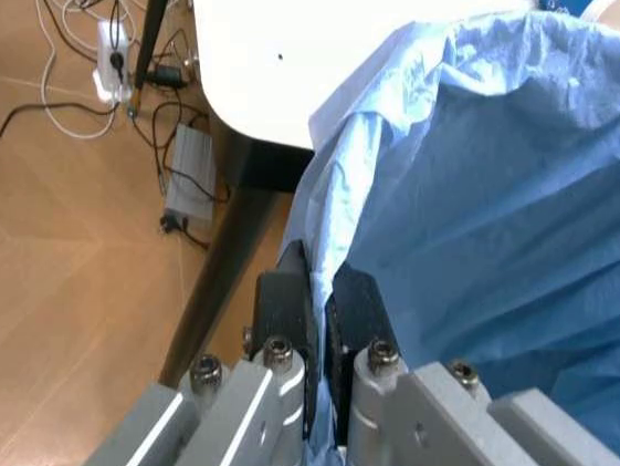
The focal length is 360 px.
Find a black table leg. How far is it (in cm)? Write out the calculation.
Position in the image: (232, 247)
Edge pixels: (198, 279), (230, 293)
Apparent size = sqrt((230 - 198)^2 + (293 - 279)^2) = 35 px
Real size: about 4.1 cm
Distance = focal length * real size / apparent size = 360 * 4.1 / 35 = 42.2 cm
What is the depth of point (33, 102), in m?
1.009
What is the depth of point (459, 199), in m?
0.187
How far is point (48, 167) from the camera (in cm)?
95.7
